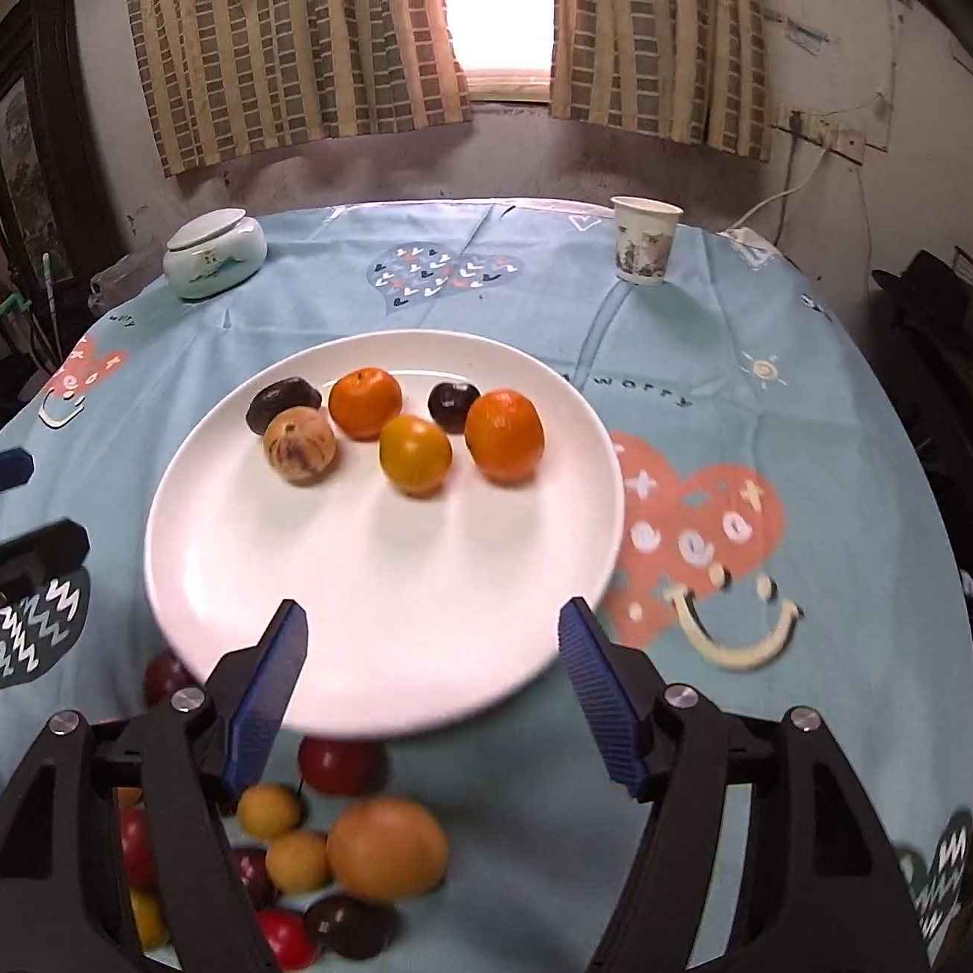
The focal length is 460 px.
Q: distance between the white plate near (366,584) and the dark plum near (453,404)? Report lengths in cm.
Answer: My estimate is 11.6 cm.
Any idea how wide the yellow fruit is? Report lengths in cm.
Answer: 4.1 cm, roughly.
